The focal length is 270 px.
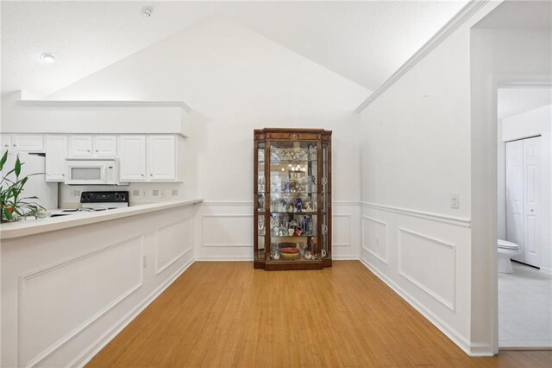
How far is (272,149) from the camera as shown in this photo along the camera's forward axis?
4.03 meters

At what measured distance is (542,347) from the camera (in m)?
2.01

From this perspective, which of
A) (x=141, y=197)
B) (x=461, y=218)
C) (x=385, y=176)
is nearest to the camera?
(x=461, y=218)

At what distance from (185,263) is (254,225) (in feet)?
3.83

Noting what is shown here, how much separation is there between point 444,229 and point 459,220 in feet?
0.72

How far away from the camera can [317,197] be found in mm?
4035

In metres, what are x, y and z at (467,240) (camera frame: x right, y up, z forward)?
(1.44, -0.42, 2.01)

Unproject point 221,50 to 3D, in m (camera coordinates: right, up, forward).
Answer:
(-0.90, 2.20, 4.43)

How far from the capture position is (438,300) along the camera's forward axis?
232 centimetres

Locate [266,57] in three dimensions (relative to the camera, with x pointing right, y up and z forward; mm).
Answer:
(-150, 2091, 4438)

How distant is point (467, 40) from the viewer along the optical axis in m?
2.01

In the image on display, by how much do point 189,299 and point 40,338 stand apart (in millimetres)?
1477

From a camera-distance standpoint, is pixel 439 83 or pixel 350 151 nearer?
pixel 439 83

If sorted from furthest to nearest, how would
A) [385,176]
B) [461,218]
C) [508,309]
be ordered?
[385,176]
[508,309]
[461,218]

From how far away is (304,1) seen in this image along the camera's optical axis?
308 centimetres

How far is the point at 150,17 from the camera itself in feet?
12.1

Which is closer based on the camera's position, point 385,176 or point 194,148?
point 385,176

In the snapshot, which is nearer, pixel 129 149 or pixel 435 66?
pixel 435 66

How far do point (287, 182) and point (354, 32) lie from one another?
213 centimetres

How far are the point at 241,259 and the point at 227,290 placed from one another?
127 centimetres

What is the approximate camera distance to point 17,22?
3.09 metres

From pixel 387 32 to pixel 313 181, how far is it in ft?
6.86

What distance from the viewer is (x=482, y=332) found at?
77.9 inches
